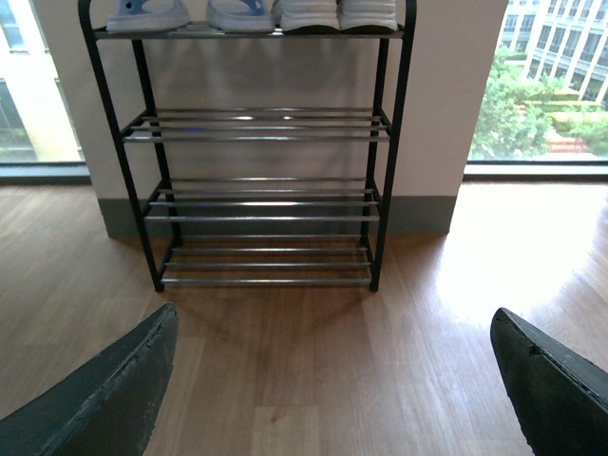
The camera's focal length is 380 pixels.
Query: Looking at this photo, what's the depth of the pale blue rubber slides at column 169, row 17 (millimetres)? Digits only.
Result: 592
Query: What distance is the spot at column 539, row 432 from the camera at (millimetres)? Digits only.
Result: 81
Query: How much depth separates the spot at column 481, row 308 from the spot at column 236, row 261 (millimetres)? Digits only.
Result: 142
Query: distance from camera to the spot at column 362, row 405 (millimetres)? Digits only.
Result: 665
